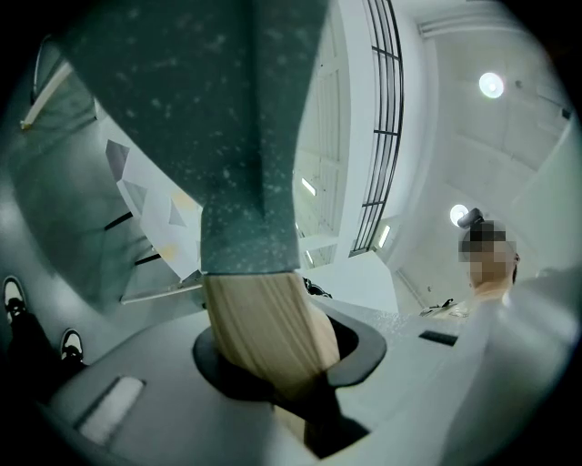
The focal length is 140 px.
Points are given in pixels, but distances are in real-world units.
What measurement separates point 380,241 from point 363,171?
2.632 m

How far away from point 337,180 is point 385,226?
2127 millimetres

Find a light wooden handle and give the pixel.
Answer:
(265,332)

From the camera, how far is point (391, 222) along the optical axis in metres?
3.409

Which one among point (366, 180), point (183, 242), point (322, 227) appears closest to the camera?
point (183, 242)

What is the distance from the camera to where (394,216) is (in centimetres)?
329.8

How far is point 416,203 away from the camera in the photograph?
2.836 m

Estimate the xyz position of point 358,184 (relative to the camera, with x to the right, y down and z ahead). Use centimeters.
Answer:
(118.5, -84.0, 221.9)

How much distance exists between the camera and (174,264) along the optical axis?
260 mm

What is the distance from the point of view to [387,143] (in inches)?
78.98

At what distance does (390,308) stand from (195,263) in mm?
3313

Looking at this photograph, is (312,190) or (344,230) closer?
(344,230)

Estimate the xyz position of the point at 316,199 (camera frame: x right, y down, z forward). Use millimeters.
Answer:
(715, -910, 3810)

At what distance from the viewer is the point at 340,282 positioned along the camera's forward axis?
2.895 meters

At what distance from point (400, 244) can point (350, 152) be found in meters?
3.418

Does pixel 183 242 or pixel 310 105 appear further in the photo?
pixel 310 105

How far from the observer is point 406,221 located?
3.274m

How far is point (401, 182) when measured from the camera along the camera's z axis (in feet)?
8.701
